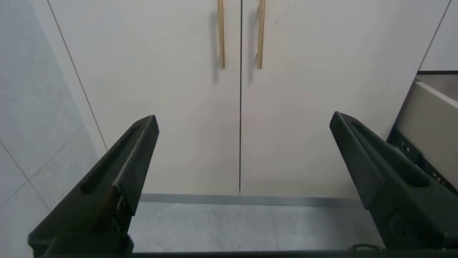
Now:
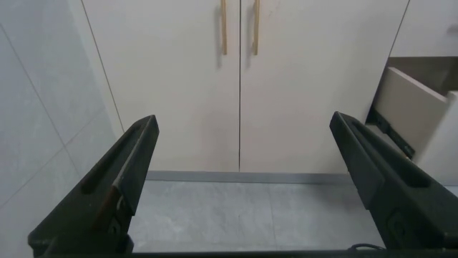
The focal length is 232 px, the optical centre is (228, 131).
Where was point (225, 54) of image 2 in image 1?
[223, 67]
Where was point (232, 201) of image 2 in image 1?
[232, 227]
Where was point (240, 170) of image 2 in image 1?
[241, 192]
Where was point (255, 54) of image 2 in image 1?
[259, 68]
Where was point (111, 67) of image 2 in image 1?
[90, 81]
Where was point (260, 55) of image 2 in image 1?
[264, 67]
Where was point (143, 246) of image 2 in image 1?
out of view
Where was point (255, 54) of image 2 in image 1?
[259, 67]
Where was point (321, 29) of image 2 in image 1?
[339, 38]
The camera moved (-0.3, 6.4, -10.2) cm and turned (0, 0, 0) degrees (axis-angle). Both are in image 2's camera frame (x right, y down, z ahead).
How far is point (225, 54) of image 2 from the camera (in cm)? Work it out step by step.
In image 1: (223, 67)
Lens distortion: small
Corrected for the turn = (223, 67) rotated by (0, 0, 0) degrees = (223, 67)
Shift in y = 67 - 54 = 13 px
Pixels from centre = 67 - 131 = -64 px
Depth = (focal length · move down - pixels from centre · move ahead) / shift = (232 · 6.4 - (-64) · (-10.2)) / 13 = (1484.8 - 652.8) / 13 = 832 / 13 = 64.0 cm
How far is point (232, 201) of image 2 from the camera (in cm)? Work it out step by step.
In image 1: (232, 227)
Lens distortion: small
Corrected for the turn = (232, 227) rotated by (0, 0, 0) degrees = (232, 227)
Shift in y = 227 - 201 = 26 px
Pixels from centre = 227 - 131 = 96 px
Depth = (focal length · move down - pixels from centre · move ahead) / shift = (232 · 6.4 - 96 · (-10.2)) / 26 = (1484.8 - (-979.2)) / 26 = 2464 / 26 = 94.8 cm
